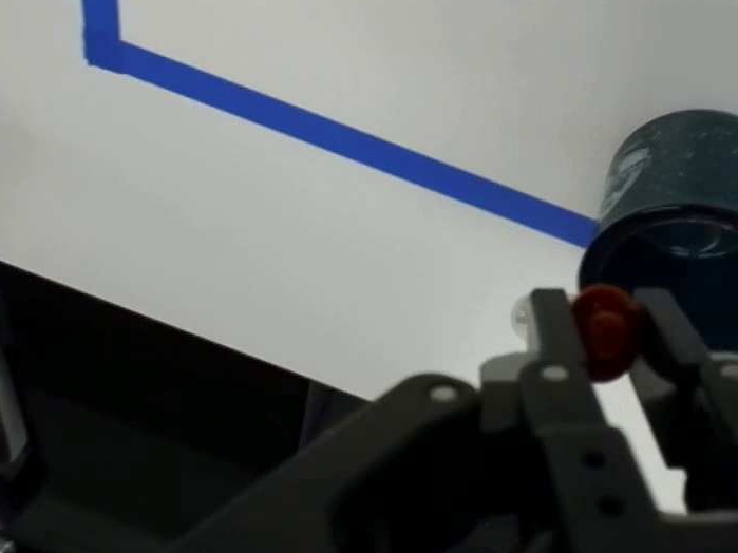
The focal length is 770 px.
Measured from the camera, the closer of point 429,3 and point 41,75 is point 429,3.
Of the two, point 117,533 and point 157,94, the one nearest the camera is point 157,94.
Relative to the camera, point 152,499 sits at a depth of 137.1 cm.
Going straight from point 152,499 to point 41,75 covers 100.2 cm.
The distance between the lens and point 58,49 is 50.0 cm.
